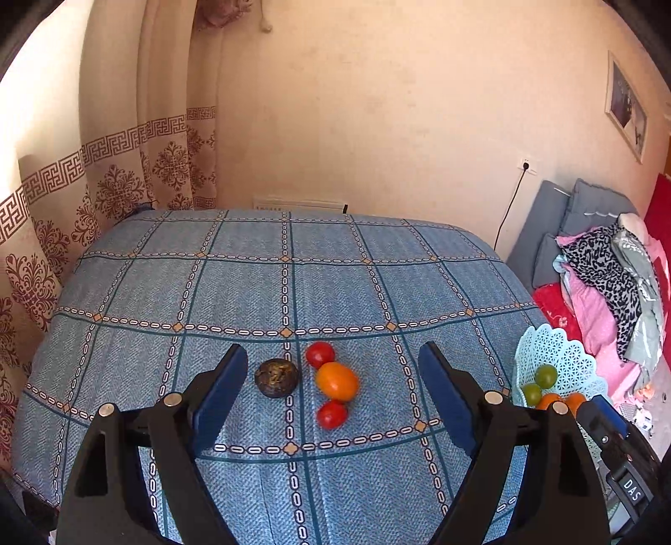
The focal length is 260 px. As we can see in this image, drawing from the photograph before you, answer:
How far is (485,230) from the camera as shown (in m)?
1.272

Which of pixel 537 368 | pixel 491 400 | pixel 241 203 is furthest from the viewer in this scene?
pixel 241 203

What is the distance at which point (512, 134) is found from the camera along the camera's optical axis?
0.910m

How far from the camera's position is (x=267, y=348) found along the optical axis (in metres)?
0.261

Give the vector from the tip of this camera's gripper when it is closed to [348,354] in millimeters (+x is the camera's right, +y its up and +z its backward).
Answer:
(17, -49, -143)

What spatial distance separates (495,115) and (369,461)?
1.357 metres

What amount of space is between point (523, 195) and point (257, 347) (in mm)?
1554

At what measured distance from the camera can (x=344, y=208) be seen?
1.131 meters

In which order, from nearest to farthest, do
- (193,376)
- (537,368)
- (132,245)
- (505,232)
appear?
(193,376)
(537,368)
(132,245)
(505,232)

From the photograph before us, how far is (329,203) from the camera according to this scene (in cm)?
111.3

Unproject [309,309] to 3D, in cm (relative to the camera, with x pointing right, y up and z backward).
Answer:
(-2.8, -3.9, -30.7)

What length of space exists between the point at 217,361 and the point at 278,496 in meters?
0.146

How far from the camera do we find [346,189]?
3.565ft

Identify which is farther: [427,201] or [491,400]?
[427,201]

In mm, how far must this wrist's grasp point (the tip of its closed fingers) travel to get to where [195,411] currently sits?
79

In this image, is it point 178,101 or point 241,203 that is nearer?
point 178,101

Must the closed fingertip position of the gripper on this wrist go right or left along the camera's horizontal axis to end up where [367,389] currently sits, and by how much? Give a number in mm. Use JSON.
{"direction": "right", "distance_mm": 35}

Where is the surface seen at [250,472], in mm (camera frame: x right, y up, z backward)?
(-68, -163, -161)

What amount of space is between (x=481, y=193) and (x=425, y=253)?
3.262 ft

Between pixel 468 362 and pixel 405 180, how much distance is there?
3.203ft

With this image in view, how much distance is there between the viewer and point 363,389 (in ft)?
0.790

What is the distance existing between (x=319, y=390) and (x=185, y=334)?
6.15 inches

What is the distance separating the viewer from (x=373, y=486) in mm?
166

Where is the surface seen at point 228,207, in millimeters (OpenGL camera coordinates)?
(-475, 316, -1077)

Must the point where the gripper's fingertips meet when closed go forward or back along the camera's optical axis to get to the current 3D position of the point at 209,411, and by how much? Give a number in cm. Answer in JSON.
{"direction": "back", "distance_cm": 6.0}

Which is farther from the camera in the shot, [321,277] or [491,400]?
[321,277]

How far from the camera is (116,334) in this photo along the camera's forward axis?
0.711 ft
